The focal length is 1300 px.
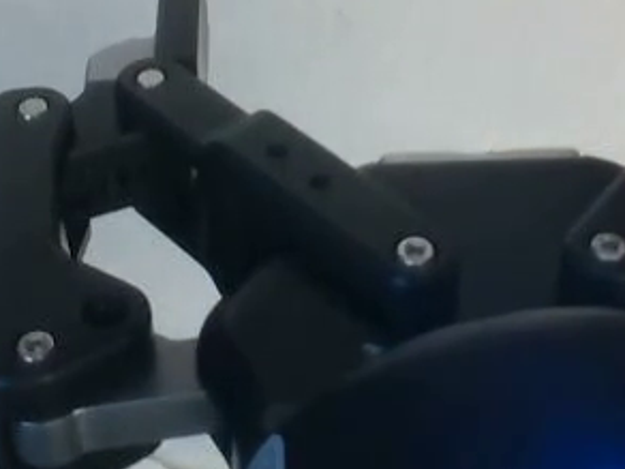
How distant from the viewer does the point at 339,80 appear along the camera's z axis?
23.30 inches

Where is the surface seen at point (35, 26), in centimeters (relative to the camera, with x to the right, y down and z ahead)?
(-12.3, -9.2, 57.1)

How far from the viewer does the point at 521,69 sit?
58.8cm

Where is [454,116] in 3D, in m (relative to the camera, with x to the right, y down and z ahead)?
(0.067, -0.055, 0.607)

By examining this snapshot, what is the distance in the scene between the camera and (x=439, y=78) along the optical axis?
0.591 m

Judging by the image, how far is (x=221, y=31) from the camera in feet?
1.877

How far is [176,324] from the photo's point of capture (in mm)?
710

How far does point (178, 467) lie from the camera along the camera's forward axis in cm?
80.3

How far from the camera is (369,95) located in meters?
0.598

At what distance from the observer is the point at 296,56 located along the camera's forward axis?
0.582 metres

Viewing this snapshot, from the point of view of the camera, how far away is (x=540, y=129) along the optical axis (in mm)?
612
